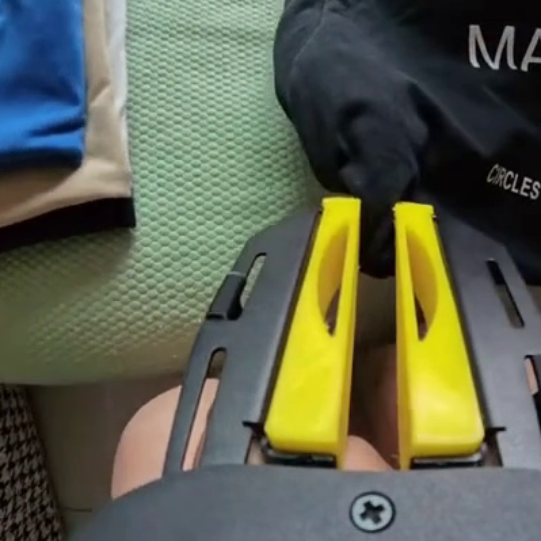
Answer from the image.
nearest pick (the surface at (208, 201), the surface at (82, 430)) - the surface at (208, 201)
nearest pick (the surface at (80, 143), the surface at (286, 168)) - the surface at (80, 143)
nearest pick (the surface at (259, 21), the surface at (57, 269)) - the surface at (57, 269)
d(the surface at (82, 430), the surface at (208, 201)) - 25.3 inches
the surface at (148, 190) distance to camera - 11.4 inches
